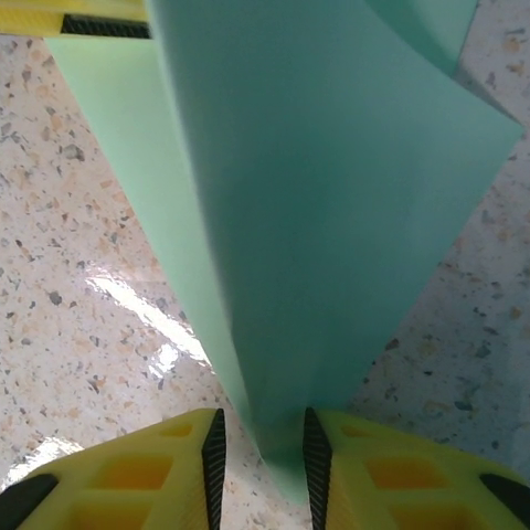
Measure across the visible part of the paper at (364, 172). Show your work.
Real size ≈ 7.4 cm
Endpoints: (167, 274), (495, 105)
Size in pixels = √((495 − 167)² + (274 − 105)²) = 369 px
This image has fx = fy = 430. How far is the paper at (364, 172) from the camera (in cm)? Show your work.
Distance from the camera = focal length × real size / size in pixels = 430 × 7.4 / 369 = 8.6 cm
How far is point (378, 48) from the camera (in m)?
0.080
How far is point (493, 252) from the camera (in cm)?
8.1
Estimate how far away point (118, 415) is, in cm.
11.0
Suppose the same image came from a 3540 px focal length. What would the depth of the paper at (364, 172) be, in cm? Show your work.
Distance from the camera = focal length × real size / size in pixels = 3540 × 7.4 / 369 = 71.0 cm
